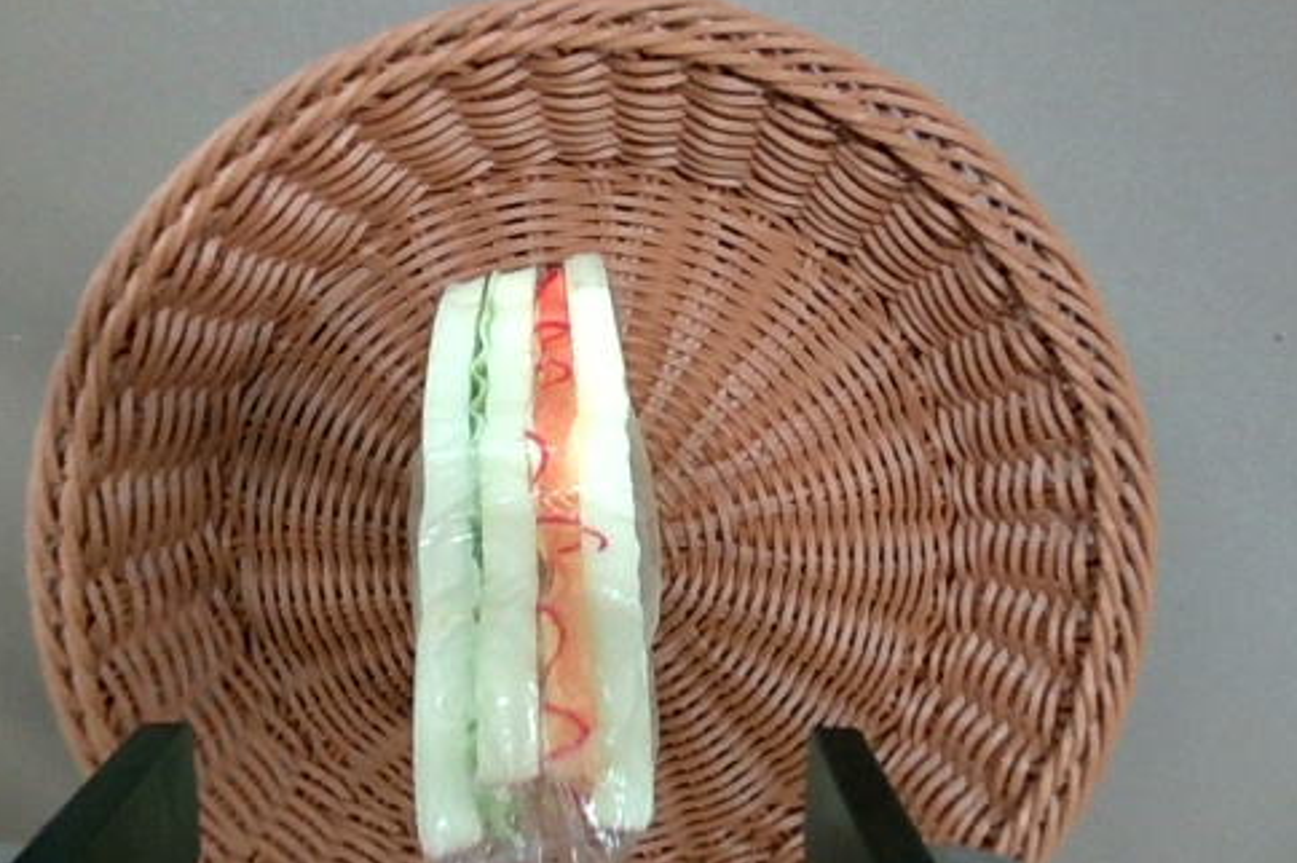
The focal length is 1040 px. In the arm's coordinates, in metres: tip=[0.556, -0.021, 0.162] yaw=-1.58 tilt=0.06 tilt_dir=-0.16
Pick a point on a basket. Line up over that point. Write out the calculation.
Basket: pixel (885, 397)
Going straight down, the gripper lands at: (522, 646)
Offset right in the picture ≈ 0.102 m
Offset up in the picture ≈ 0.040 m
Picture right, in the arm's axes = (cos(yaw), sin(yaw)) = (cos(-1.58), sin(-1.58)) = (-0.009, -1.000)
Picture up, in the arm's axes = (-sin(yaw), cos(yaw)) = (1.000, -0.009)
Move = offset right · picture right + offset up · picture up = 0.102 · (-0.009, -1.000) + 0.040 · (1.000, -0.009) = (0.039, -0.102) m
Goal = tip + move = (0.556, -0.021) + (0.039, -0.102) = (0.595, -0.123) m
Distance to move = √(0.039² + (-0.102)²) = 0.109 m
Already lined up (within 0.02 m)? 0.109 ≥ 0.02, so no
